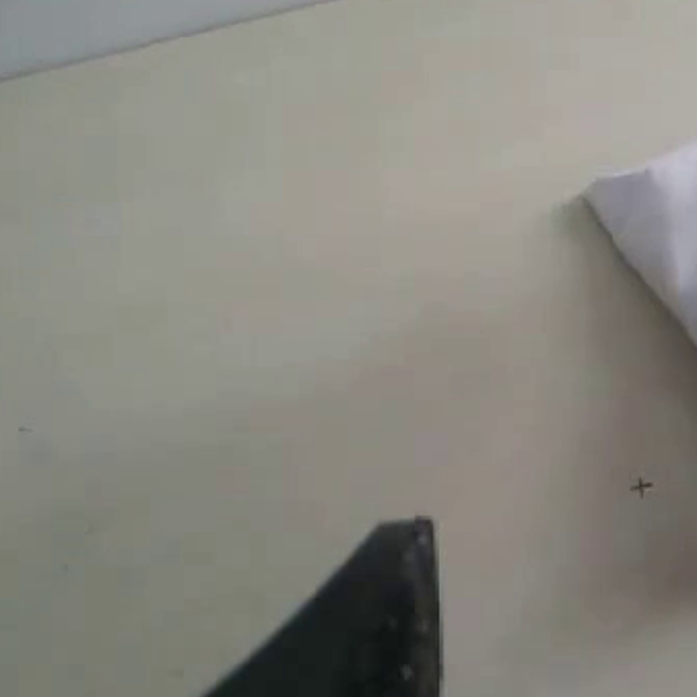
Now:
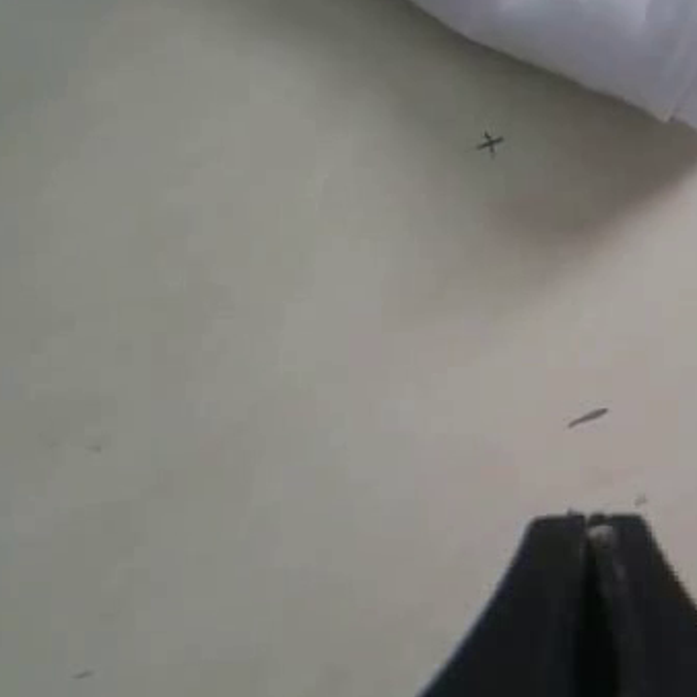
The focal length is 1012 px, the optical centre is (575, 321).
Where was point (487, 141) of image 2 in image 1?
[638, 484]
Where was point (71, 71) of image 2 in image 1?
[346, 399]
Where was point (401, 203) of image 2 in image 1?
[565, 529]
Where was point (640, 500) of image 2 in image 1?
out of view
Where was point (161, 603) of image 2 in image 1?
out of view
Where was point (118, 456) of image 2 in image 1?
out of view
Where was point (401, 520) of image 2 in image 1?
out of view
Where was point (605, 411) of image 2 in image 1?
out of view
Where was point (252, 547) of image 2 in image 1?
out of view
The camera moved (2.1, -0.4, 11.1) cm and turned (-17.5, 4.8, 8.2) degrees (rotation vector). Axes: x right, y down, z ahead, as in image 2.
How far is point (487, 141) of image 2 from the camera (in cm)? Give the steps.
Match in image 1: (638, 484)
Lens distortion: small
With the camera's turn undone = (638, 484) rotated by (17.5, -4.8, -8.2) degrees = (553, 169)
Disparity in x = 553 − 487 = 66 px
Pixels from centre = 553 − 575 = -22 px
Depth = (focal length × move right − pixels from centre × move ahead) / disparity = (1012 × 2.1 − (-22) × 11.1) / 66 = (2125.2 − (-244.2)) / 66 = 2369.4 / 66 = 35.9 cm
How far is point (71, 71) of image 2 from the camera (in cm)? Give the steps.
Match in image 1: (346, 399)
Lens distortion: small
With the camera's turn undone = (346, 399) rotated by (17.5, -4.8, -8.2) degrees = (241, 125)
Disparity in x = 241 − 71 = 170 px
Pixels from centre = 241 − 575 = -334 px
Depth = (focal length × move right − pixels from centre × move ahead) / disparity = (1012 × 2.1 − (-334) × 11.1) / 170 = (2125.2 − (-3707.4)) / 170 = 5832.6 / 170 = 34.3 cm
